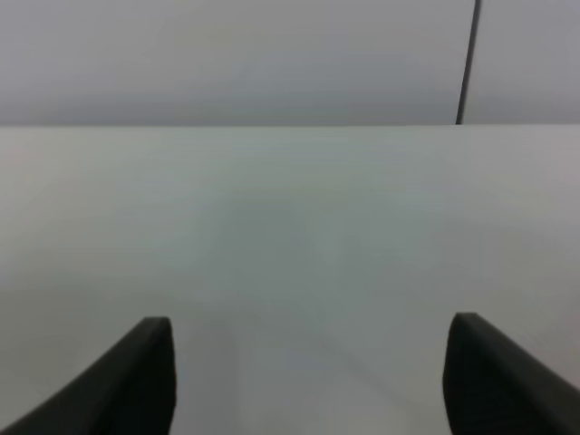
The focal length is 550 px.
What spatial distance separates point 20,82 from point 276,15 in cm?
27.0

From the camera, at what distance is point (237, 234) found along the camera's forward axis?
0.401 m

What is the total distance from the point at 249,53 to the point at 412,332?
318 mm

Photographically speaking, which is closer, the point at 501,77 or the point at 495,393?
the point at 495,393

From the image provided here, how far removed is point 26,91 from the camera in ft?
1.845

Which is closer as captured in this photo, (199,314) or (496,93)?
(199,314)

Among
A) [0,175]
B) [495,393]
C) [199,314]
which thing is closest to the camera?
[495,393]

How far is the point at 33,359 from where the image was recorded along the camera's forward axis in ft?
1.070

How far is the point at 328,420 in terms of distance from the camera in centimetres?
28.0

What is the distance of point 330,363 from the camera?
307 millimetres

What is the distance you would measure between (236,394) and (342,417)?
0.058m

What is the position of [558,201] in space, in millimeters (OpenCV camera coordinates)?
(192, -14, 404)

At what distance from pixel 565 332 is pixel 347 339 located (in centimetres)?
12.2

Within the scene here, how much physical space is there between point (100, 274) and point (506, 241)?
0.909 ft

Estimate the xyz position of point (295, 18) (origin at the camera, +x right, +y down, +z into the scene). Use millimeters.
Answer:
(1, -181, 495)

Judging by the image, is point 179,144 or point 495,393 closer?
point 495,393

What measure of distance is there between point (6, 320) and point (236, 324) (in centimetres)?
14.7

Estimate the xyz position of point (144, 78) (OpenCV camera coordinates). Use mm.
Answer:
(-148, -140, 544)

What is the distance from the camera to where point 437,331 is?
31.9 cm

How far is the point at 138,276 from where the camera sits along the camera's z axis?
14.69 inches

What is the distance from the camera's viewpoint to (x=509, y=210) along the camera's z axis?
1.310 ft

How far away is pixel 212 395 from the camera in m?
0.297

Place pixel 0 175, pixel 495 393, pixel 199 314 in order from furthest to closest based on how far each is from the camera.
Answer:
pixel 0 175 → pixel 199 314 → pixel 495 393
